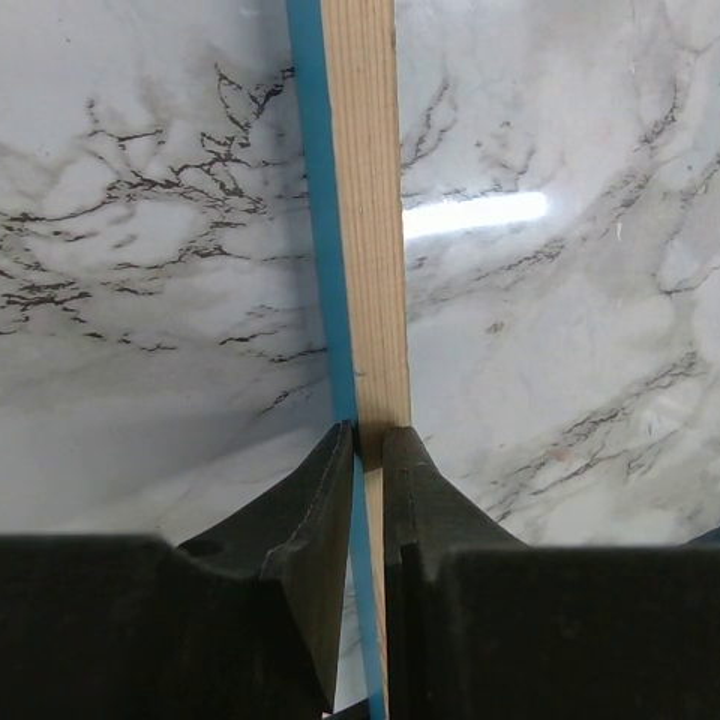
Input: How far ahead of the fingertips is the blue strip at (306, 30), measured along the gripper's pointing direction in m?
Output: 0.042
Input: Quick one: lateral offset from the jaws to the blue strip at (306, 30) in m?
Output: left 0.011
